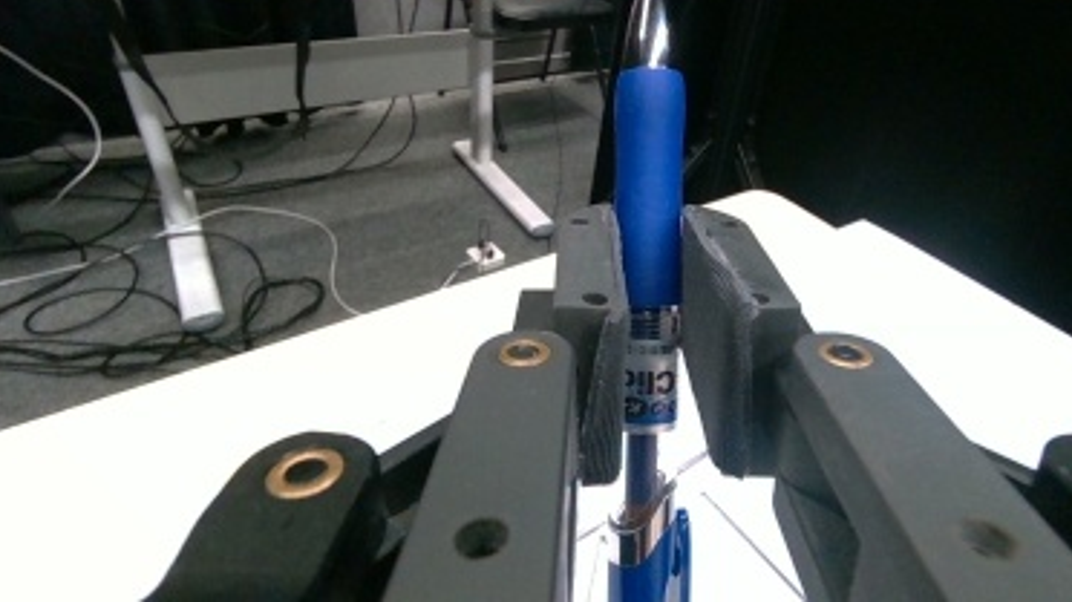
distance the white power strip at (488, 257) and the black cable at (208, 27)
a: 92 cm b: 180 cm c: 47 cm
a
